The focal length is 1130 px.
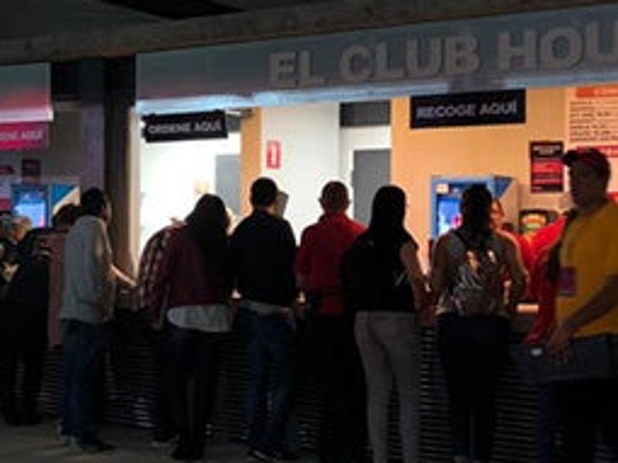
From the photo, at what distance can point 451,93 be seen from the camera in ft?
22.3

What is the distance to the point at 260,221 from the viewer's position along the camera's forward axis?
6913 millimetres

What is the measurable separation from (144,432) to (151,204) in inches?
173

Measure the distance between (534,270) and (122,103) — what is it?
3101 millimetres

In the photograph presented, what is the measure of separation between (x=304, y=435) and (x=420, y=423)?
888 mm

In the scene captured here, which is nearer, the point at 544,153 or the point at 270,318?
the point at 270,318

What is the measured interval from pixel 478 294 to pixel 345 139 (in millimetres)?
5535

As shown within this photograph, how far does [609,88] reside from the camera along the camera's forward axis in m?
9.77

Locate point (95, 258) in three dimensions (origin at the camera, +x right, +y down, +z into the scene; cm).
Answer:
(-133, 17, 700)

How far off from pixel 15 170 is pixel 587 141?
7148 millimetres

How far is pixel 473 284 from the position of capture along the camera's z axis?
20.4 ft

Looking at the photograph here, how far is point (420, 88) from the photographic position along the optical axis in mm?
6771

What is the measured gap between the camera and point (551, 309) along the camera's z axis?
5478 millimetres

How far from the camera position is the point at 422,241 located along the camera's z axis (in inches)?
409

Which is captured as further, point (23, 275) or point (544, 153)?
point (544, 153)

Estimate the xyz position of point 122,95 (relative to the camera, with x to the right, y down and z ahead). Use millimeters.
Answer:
(-1350, -987, 8117)

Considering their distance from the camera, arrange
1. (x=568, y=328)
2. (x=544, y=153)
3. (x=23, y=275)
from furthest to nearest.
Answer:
1. (x=544, y=153)
2. (x=23, y=275)
3. (x=568, y=328)

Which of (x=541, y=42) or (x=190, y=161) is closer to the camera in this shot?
(x=541, y=42)

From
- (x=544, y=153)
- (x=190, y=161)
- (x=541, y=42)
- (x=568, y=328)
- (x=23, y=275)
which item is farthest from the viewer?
(x=190, y=161)

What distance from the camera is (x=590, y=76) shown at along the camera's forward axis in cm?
629

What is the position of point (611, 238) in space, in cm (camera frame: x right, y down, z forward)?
(128, 3, 507)

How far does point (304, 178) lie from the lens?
11345 mm

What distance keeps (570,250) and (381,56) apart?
2.13m
